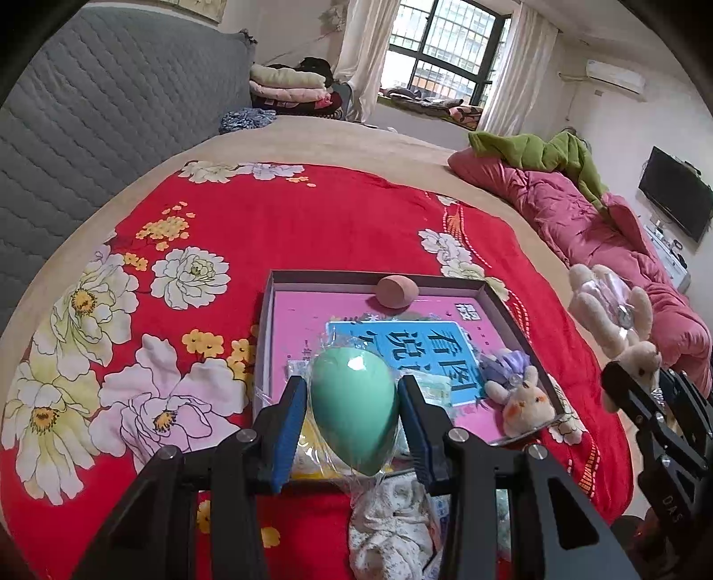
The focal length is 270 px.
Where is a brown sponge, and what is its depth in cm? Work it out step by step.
Location: (398, 291)
Endpoints: (377, 283), (413, 301)
Apparent size = sqrt((413 - 377)**2 + (301 - 283)**2) = 40 px
Actual size ~ 4.8 cm
Distance from the camera = focal length * actual size / apparent size = 270 * 4.8 / 40 = 32.4 cm
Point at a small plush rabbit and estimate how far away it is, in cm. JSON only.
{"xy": [522, 404], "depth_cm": 21.8}
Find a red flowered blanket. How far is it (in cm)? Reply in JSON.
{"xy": [290, 223], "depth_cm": 40.7}
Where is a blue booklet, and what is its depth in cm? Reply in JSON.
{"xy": [415, 353], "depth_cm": 28.4}
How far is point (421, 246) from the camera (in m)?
0.449
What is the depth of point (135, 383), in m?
0.189
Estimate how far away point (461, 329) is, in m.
0.327
